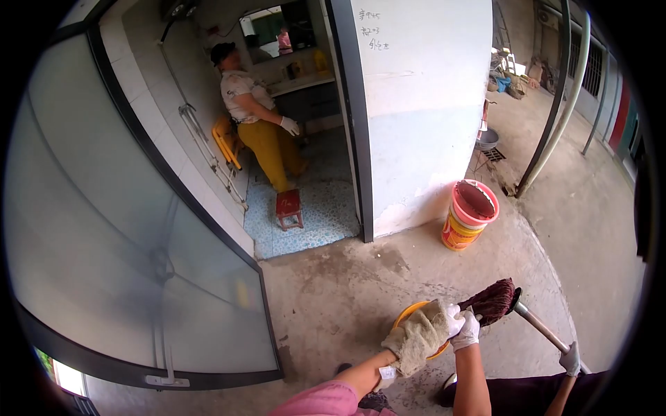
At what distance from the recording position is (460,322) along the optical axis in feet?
1.219

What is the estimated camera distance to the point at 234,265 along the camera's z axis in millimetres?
1172

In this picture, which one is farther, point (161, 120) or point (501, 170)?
point (501, 170)

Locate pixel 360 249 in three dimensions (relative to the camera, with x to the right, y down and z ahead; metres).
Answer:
(0.247, 0.303, 1.576)

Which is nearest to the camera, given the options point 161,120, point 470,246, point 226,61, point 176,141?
point 161,120

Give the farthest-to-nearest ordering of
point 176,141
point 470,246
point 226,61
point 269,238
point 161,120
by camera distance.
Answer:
point 269,238
point 470,246
point 226,61
point 176,141
point 161,120

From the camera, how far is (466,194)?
1.144 m

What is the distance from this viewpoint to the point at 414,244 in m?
1.526

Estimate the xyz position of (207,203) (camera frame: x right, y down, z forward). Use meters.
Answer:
(-0.720, -0.033, 1.136)

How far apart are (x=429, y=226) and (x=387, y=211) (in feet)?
1.644

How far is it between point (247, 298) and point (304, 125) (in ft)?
6.357

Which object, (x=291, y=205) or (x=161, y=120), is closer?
(x=161, y=120)

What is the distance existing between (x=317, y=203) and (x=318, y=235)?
33.4cm

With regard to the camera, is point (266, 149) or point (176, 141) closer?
point (176, 141)

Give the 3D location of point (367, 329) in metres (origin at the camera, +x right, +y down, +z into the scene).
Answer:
(0.251, 0.752, 1.170)

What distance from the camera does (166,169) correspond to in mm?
738

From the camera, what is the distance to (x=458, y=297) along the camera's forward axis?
1140 mm

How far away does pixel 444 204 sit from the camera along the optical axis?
1436mm

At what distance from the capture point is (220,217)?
1.255 m

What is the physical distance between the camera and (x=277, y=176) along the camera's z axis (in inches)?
71.33

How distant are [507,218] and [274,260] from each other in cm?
215.4

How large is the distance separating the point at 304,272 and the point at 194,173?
3.335 feet

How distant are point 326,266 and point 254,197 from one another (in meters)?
1.060
